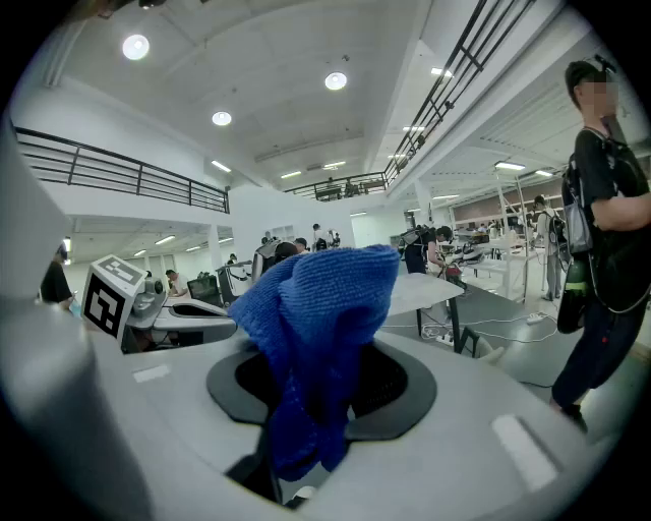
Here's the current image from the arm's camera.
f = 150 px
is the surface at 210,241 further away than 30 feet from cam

no

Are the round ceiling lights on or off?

The round ceiling lights are on.

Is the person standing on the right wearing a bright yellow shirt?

No, the person on the right is wearing a black shirt.

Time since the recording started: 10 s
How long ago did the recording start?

10 seconds ago

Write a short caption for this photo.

Robot gripper in a busy workspace

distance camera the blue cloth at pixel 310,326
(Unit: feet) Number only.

0.2

